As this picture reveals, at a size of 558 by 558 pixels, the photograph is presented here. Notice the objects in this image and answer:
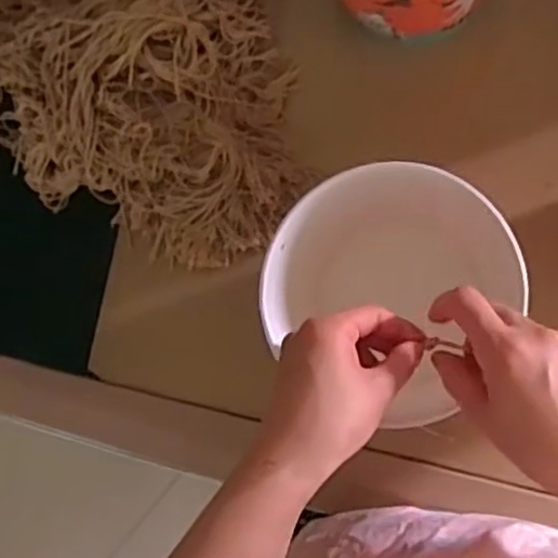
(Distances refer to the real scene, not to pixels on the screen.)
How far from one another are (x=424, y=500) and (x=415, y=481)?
0.051 feet

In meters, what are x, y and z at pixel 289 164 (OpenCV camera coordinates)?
(0.009, -0.091, 0.608)

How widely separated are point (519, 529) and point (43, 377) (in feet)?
1.526

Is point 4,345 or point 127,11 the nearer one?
point 127,11

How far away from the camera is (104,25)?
0.576m

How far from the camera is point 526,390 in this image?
37.3 centimetres

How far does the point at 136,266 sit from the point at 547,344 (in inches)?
14.29

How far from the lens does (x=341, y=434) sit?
1.276 ft

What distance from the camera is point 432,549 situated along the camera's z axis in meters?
0.432

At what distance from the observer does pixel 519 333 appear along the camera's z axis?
383 mm

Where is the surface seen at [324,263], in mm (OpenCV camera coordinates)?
(36, -11, 575)

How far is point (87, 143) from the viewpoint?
58.8 cm

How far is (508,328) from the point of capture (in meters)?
0.385

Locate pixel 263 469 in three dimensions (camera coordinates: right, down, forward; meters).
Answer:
(-0.007, 0.098, 0.378)

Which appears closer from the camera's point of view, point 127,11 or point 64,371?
point 127,11

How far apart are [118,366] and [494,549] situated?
0.351 meters

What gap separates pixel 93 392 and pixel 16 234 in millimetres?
170

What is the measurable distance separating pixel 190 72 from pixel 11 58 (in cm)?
16.2

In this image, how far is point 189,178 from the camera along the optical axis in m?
0.601

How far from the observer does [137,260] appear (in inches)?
24.91
